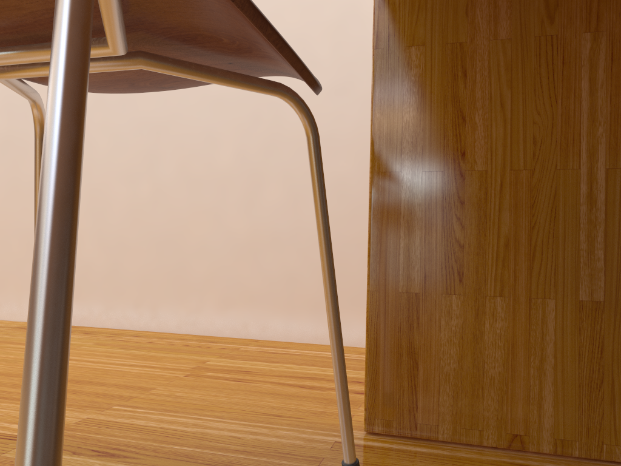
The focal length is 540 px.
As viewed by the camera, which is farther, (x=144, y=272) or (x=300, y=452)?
(x=144, y=272)

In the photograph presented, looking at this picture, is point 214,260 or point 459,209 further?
point 214,260

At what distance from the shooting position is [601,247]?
0.58m

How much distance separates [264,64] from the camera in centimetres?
41

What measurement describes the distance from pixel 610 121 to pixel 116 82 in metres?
0.50

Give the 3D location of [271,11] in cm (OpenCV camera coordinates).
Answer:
(-10, -55, 132)

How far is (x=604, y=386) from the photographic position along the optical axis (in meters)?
0.57

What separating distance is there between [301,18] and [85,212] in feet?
2.50

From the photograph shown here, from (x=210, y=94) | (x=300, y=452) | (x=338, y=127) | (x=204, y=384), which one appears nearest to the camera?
(x=300, y=452)

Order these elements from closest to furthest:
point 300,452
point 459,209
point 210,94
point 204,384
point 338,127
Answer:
point 300,452 → point 459,209 → point 204,384 → point 338,127 → point 210,94

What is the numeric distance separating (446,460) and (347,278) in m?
0.70

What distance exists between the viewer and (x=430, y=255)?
63cm

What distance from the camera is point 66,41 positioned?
0.57 feet

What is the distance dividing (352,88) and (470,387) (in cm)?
83

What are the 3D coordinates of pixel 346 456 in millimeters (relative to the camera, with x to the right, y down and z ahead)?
(34, 208, 500)

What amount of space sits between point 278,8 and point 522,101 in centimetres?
88

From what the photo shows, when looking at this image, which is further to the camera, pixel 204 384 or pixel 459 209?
pixel 204 384

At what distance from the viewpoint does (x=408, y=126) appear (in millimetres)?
639

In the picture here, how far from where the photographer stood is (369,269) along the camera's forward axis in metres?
0.64

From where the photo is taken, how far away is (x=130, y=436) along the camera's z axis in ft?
2.00

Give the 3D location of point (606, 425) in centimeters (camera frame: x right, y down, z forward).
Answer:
(31, 20, 57)

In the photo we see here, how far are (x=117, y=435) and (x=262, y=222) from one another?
75 centimetres

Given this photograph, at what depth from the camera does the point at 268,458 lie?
0.56m
